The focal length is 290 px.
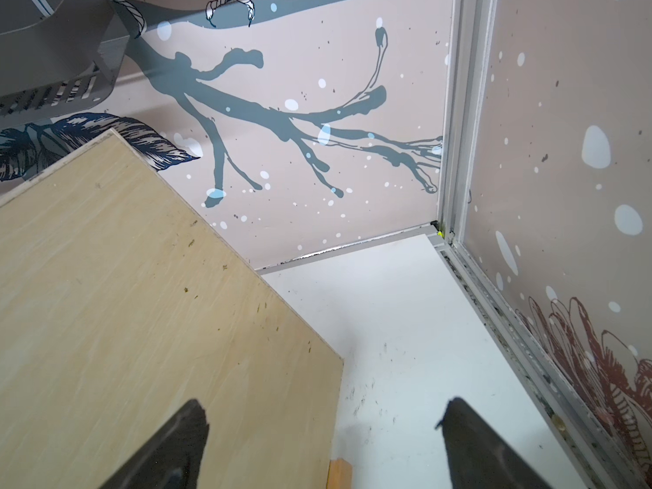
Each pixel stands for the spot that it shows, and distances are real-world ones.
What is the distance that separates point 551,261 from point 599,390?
140mm

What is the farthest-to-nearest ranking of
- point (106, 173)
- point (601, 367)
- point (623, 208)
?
1. point (601, 367)
2. point (623, 208)
3. point (106, 173)

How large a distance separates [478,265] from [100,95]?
1.871 ft

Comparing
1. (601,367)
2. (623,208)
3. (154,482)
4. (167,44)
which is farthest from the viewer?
(167,44)

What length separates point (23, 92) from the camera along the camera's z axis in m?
0.25

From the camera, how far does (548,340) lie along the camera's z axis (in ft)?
1.29

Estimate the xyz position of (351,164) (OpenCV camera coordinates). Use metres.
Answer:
(0.043, -0.126, 0.498)

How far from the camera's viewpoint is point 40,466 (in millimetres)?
126

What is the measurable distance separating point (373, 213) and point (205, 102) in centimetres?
32.6

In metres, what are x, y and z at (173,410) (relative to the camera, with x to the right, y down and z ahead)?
(-0.093, 0.094, 0.177)

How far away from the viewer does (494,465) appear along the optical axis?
68mm

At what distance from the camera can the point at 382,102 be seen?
44.5 centimetres

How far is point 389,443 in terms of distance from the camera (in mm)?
322

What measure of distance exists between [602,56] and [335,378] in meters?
0.35

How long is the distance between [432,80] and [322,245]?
1.046 feet

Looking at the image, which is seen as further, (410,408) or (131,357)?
(410,408)

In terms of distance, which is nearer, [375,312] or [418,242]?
[375,312]

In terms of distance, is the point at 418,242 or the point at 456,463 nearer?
the point at 456,463

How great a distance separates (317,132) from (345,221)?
169 millimetres

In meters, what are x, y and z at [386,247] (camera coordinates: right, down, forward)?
(0.110, 0.006, 0.541)

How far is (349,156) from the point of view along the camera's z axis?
0.49 metres

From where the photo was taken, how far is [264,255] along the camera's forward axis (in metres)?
0.58

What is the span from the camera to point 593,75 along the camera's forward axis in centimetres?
24.2
